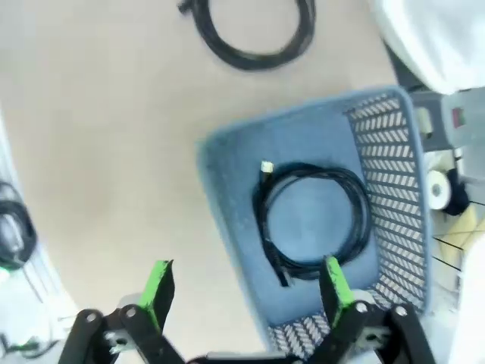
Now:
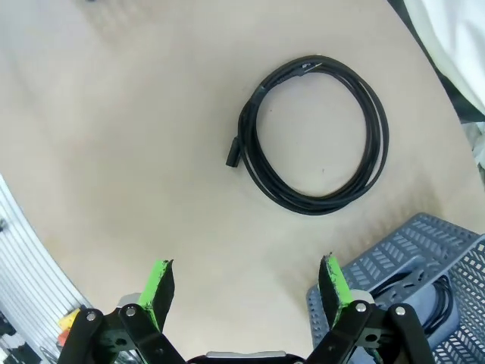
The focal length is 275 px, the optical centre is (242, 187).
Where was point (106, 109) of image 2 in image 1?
out of view
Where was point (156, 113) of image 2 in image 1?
out of view
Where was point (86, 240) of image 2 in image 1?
[34, 55]
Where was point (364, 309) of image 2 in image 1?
on the gripper
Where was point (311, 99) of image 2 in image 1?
out of view
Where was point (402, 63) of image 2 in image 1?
out of view
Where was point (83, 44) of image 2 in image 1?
out of view
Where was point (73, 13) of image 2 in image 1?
out of view
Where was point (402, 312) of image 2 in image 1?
on the gripper
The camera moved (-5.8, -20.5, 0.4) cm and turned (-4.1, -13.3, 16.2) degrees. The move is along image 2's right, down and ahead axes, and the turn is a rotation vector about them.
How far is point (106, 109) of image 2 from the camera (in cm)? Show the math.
In image 1: out of view, so can't triangulate
Estimated depth ~ 30.0 cm
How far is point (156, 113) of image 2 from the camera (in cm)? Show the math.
In image 1: out of view, so can't triangulate
Estimated depth ~ 29.9 cm
